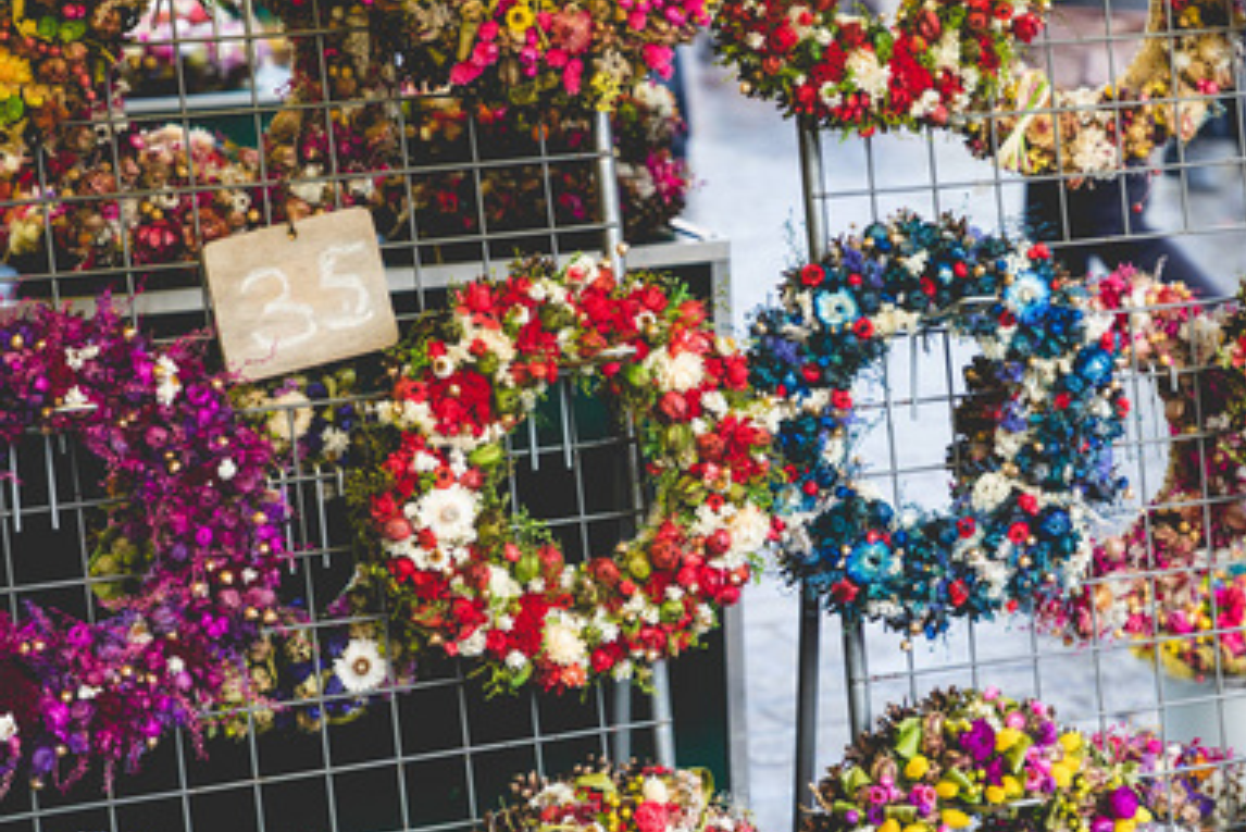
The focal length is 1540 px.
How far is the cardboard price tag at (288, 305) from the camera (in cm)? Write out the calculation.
Edge pixels: (212, 315), (385, 272)
Physical size: about 28.7 cm
Apparent size = sqrt((385 - 212)^2 + (315 - 272)^2) = 178 px
Depth = focal length * physical size / apparent size = 1540 * 28.7 / 178 = 248.3 cm
